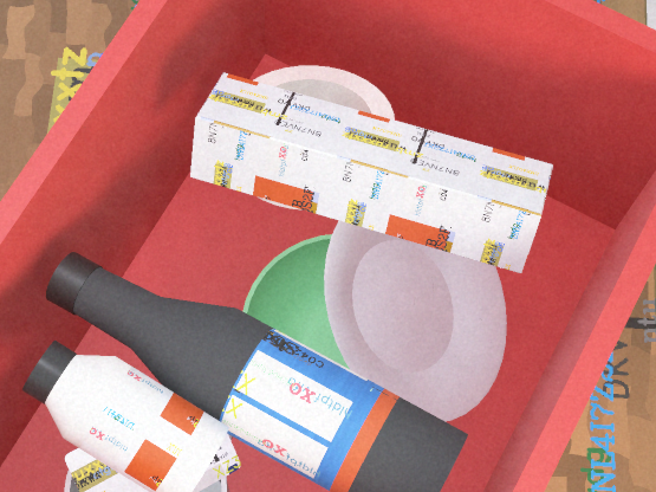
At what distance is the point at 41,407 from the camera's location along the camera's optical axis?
0.818m

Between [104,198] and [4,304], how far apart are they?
0.323ft

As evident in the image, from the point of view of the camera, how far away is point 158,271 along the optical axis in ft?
2.798

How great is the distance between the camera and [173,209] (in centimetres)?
86.8

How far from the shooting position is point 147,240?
0.860 meters

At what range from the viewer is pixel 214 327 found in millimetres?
652

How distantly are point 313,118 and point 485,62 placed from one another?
0.133 meters

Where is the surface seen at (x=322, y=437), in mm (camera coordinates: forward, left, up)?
(635, 3, -95)

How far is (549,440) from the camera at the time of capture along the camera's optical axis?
60.2cm

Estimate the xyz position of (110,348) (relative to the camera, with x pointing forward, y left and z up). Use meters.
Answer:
(0.833, 0.143, -0.067)

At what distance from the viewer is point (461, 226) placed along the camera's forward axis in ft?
2.237

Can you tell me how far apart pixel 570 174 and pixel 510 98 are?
3.08 inches

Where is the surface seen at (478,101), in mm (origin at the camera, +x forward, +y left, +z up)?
(815, -96, 92)

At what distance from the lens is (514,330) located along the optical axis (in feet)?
2.778

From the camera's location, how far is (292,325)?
0.838 metres

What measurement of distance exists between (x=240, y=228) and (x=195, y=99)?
10.1 centimetres
